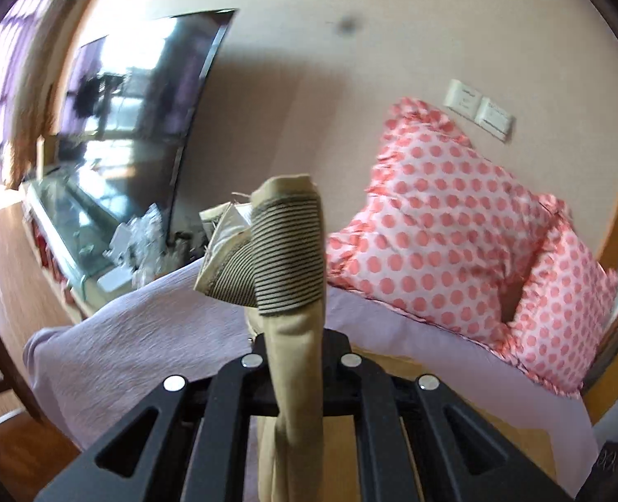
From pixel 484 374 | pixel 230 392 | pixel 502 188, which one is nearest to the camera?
pixel 230 392

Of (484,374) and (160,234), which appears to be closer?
(484,374)

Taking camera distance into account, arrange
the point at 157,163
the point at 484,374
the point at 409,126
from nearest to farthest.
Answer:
1. the point at 484,374
2. the point at 409,126
3. the point at 157,163

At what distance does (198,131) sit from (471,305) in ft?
2.878

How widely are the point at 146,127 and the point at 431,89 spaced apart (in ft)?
2.530

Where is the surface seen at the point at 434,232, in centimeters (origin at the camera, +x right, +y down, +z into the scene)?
(24.0, -3.5, 44.0)

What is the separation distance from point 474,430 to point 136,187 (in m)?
0.854

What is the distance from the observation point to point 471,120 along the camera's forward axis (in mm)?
456

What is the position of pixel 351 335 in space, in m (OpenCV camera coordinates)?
(0.060, 0.117, 0.333)

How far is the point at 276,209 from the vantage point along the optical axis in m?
0.062

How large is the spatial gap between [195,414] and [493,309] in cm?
57.3

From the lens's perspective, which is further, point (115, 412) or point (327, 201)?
point (327, 201)

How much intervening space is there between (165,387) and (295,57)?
0.740m

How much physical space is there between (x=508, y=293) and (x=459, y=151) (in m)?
0.403

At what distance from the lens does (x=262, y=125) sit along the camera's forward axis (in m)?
0.628

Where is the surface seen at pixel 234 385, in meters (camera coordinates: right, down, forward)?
(-0.021, 0.039, 0.064)

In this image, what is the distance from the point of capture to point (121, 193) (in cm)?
66.1

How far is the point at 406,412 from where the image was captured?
0.209ft

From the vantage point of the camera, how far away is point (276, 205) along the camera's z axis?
6.2 cm

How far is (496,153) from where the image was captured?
460 millimetres

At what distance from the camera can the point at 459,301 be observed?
0.418 m

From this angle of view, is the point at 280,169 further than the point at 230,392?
Yes

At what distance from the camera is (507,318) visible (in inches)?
19.88
